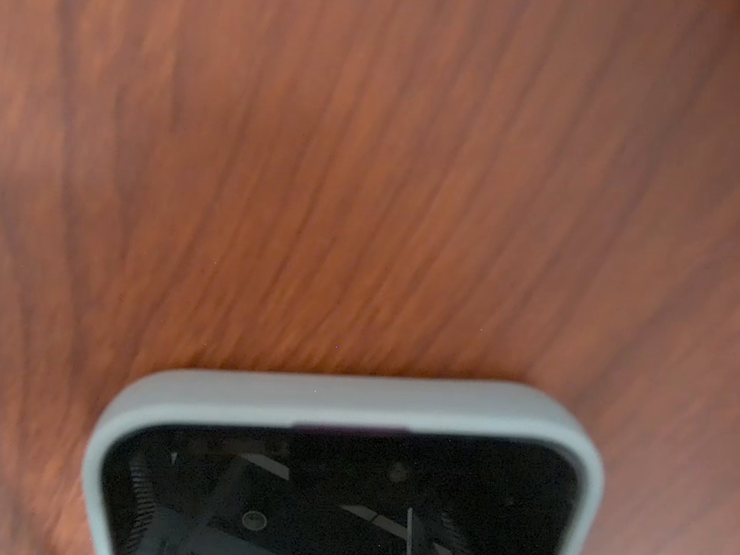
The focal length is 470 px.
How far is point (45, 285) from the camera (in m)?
0.06
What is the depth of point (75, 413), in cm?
7.4
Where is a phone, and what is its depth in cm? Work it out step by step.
Pixel: (427, 504)
Endpoints: (97, 554), (576, 554)
Span in pixels = 576 − 97 = 479 px
Actual span ≈ 7.5 cm
Depth = focal length × actual span / span in pixels = 470 × 7.5 / 479 = 7.4 cm
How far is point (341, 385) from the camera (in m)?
0.07
